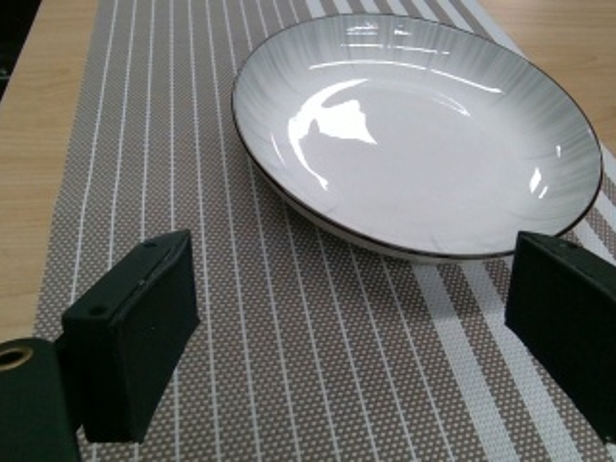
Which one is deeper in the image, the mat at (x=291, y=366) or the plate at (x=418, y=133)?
Comparing how far the plate at (x=418, y=133) and the mat at (x=291, y=366) are from the camera, the farther is the plate.
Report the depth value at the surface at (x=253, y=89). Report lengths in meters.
The depth of the surface at (x=253, y=89) is 0.212 m.
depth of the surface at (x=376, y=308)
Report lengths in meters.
The z-distance from the camera to the surface at (x=376, y=308) is 0.172 m.
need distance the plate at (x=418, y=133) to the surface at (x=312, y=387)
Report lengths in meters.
The plate at (x=418, y=133) and the surface at (x=312, y=387) are 0.157 m apart.
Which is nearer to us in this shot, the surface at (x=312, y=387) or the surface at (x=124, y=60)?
Weighing the surface at (x=312, y=387) against the surface at (x=124, y=60) for camera distance, the nearer is the surface at (x=312, y=387).
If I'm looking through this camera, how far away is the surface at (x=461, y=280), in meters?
Seen from the camera, the surface at (x=461, y=280) lies at a depth of 0.184 m.
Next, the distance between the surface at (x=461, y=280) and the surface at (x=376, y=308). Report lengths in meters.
The distance of the surface at (x=461, y=280) from the surface at (x=376, y=308) is about 0.042 m.
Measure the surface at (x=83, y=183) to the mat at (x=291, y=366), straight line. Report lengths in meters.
The actual distance between the surface at (x=83, y=183) and the mat at (x=291, y=366) is close to 0.131 m.
